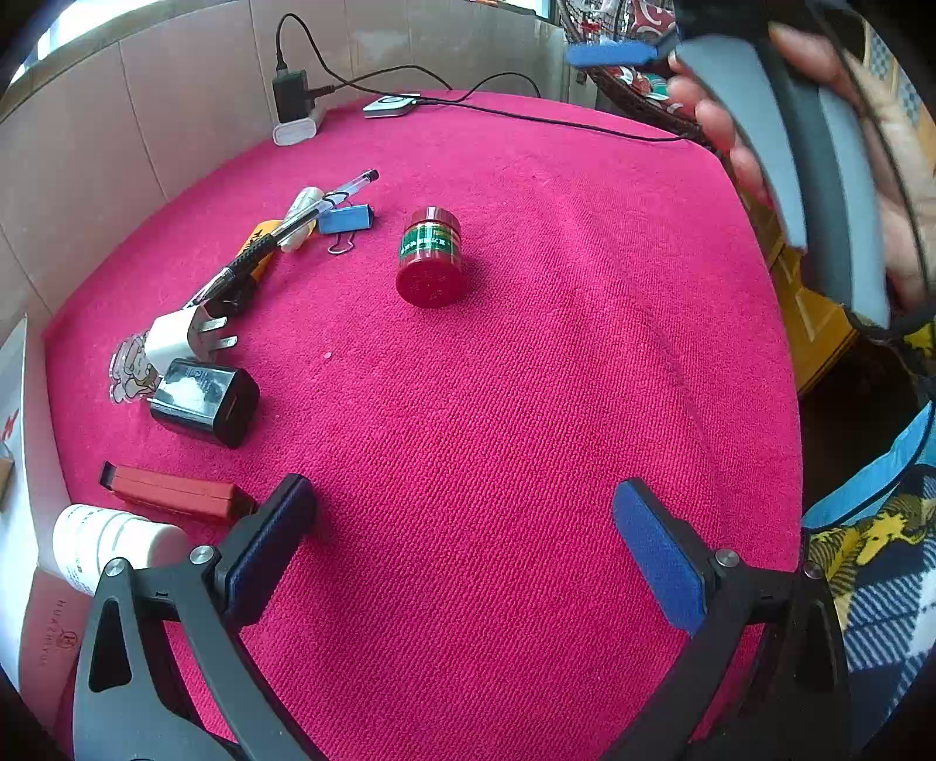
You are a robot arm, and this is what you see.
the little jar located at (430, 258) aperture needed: 2.7 cm
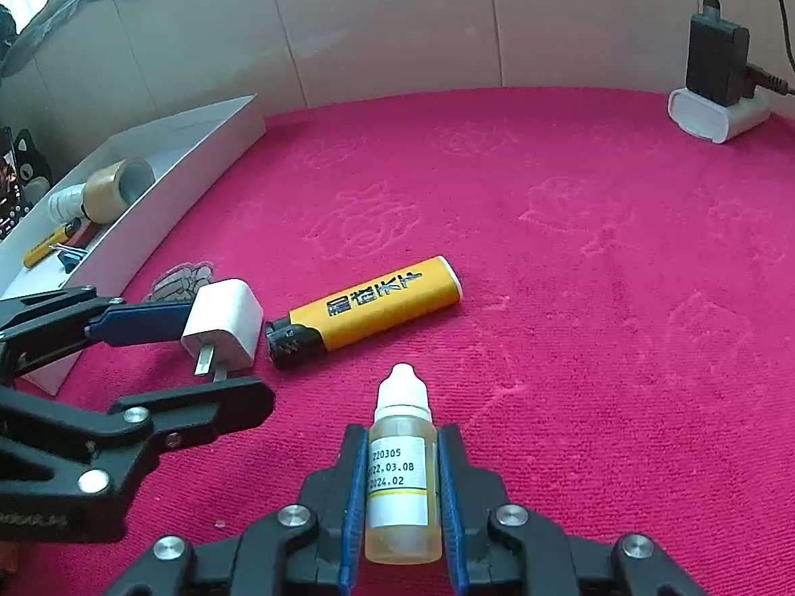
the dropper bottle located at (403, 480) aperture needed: 1.9 cm
